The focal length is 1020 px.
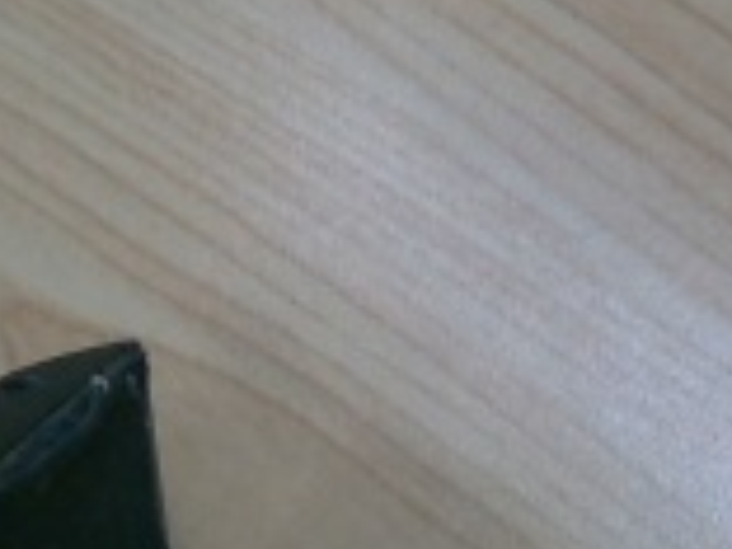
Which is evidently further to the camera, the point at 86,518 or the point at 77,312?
the point at 77,312

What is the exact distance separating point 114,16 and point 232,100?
2.5 centimetres

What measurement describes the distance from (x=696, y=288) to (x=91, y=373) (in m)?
0.064

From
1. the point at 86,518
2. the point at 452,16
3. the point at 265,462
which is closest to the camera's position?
the point at 86,518

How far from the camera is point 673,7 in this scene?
131 mm

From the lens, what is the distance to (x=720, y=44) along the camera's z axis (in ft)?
0.414

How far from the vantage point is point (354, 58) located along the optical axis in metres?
0.139

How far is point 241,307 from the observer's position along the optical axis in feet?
0.410

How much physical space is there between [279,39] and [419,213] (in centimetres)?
3.5

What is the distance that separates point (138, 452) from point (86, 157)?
0.063 meters

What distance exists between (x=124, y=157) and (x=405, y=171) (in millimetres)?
37

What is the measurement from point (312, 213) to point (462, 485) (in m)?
0.040

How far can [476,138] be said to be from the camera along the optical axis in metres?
0.128

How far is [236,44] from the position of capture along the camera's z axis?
0.474ft

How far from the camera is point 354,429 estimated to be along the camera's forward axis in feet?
0.375

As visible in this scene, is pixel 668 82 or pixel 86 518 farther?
pixel 668 82

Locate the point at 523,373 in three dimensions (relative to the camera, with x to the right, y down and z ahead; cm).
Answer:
(1.8, 1.1, 11.2)

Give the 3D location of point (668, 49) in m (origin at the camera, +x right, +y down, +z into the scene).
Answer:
(0.039, -0.029, 0.128)

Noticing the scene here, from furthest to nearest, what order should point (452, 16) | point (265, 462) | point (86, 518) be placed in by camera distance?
point (452, 16) > point (265, 462) > point (86, 518)

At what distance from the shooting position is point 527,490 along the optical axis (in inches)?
4.18

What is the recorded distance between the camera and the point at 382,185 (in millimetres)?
128

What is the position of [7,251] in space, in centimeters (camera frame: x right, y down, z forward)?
(-4.3, -0.3, 13.7)

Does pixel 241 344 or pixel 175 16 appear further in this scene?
pixel 175 16
